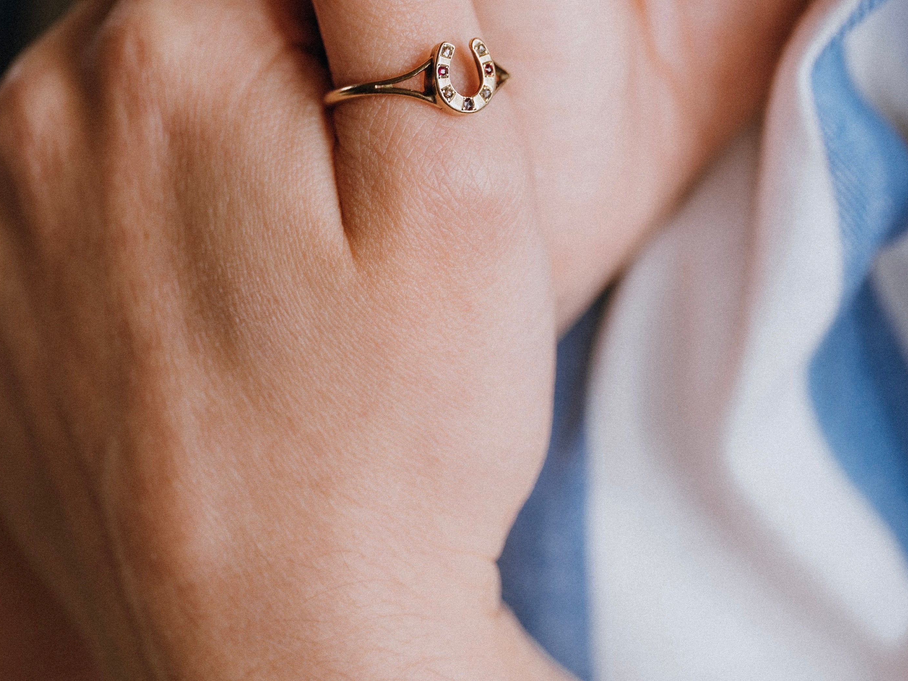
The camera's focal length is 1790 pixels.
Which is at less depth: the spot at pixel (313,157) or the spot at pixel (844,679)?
The spot at pixel (313,157), it seems.
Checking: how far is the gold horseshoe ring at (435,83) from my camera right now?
About 19.6cm from the camera.
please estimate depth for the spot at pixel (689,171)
Roughly 23.9cm.
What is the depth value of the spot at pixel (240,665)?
I'd estimate 20.5cm.
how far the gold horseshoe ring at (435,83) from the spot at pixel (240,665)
Roughly 7.1cm.
